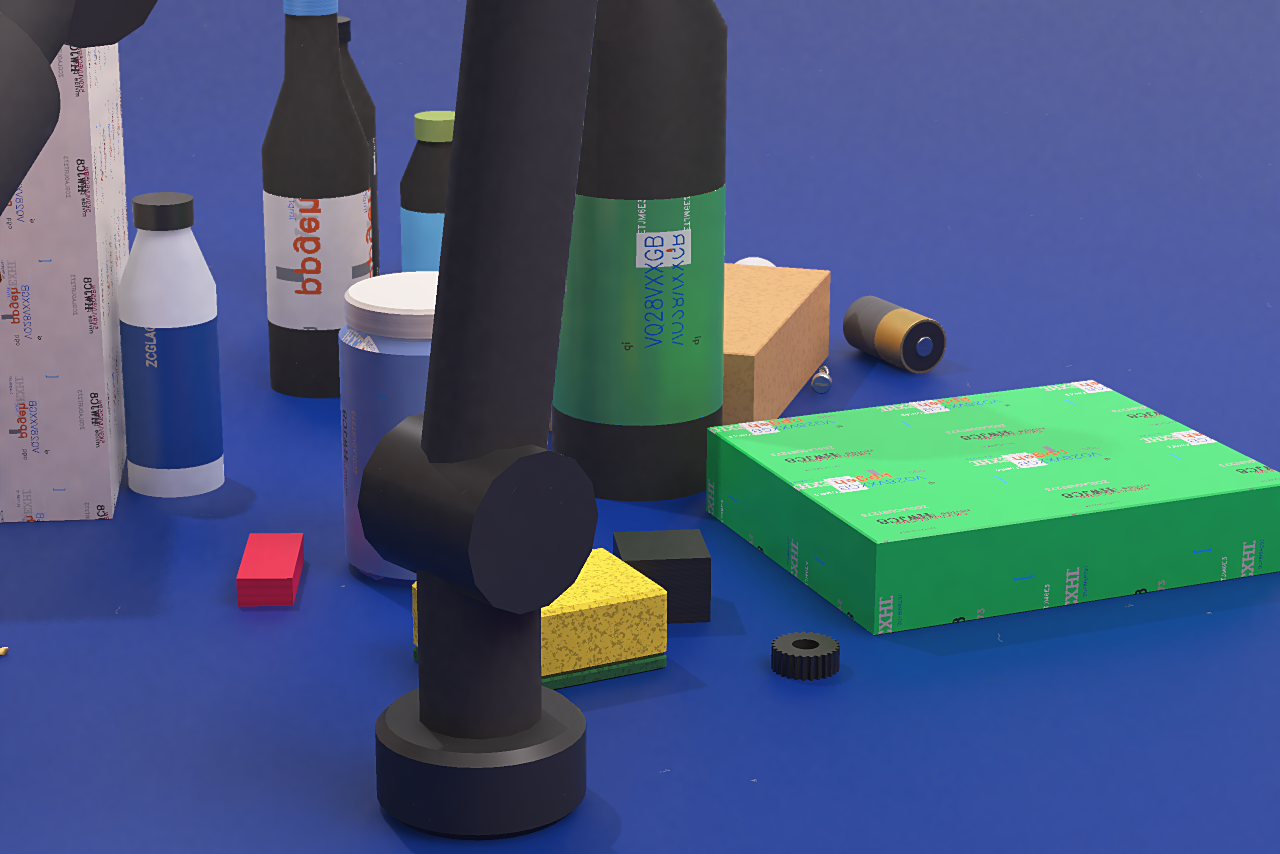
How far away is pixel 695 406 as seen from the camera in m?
1.391

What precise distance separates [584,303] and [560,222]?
38.4 cm

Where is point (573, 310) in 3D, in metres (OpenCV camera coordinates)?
(-0.033, -0.058, 1.378)

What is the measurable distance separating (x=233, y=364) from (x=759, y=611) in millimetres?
496

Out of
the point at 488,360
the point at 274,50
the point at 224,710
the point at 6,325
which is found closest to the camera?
the point at 488,360

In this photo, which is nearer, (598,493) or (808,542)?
(808,542)

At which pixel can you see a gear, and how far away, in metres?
[805, 656], 1.169 metres

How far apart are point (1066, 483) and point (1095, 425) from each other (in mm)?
95

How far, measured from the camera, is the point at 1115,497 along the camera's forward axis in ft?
4.150

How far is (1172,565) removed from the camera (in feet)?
4.176

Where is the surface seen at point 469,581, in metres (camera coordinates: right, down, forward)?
(-0.061, 0.055, 0.989)

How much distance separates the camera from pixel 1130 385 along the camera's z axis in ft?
5.229

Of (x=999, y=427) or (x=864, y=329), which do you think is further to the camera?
(x=864, y=329)

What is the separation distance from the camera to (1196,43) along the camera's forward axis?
2731 mm

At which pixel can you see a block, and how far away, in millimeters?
[270, 569], 1260 millimeters

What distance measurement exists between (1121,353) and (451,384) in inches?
29.64

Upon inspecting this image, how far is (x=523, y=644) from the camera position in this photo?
3.357ft

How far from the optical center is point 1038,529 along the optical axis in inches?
48.74

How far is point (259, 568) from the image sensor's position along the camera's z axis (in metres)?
1.261
